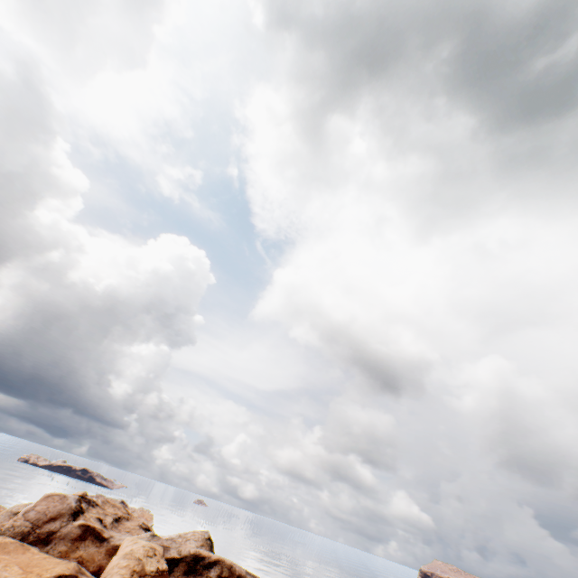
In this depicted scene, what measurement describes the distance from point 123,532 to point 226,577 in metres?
16.6

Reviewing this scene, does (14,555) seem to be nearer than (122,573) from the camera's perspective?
Yes

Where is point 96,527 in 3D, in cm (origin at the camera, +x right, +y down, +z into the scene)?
(-2281, 2826, 3419)

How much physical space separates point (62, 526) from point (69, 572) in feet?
55.0

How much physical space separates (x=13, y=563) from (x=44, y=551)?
16037 millimetres

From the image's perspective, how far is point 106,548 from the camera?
32.9m

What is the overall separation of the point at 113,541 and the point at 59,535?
594 centimetres

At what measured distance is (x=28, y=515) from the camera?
1356 inches

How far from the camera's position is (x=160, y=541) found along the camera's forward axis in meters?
35.9

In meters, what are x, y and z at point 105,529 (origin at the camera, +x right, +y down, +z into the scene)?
(-23.25, 30.45, 36.56)

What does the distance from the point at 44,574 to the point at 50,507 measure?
20.6 meters

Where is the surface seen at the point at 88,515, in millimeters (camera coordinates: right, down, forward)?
(-25827, 29209, 37312)

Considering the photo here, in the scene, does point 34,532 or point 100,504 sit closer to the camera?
point 34,532

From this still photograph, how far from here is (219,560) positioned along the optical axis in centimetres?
3522

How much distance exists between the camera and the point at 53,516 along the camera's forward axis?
34.6 m

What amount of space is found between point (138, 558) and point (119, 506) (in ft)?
114

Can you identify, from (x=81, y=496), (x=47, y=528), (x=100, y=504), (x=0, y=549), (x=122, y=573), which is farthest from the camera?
(x=100, y=504)

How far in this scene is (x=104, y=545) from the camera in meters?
33.1

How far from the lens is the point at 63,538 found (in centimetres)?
3288

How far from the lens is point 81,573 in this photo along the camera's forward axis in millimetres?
22656

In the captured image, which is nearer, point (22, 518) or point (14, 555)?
point (14, 555)

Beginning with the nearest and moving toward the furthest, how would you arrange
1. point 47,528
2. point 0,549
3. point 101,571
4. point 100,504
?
point 0,549, point 101,571, point 47,528, point 100,504

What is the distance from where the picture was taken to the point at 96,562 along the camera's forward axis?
31.8 meters
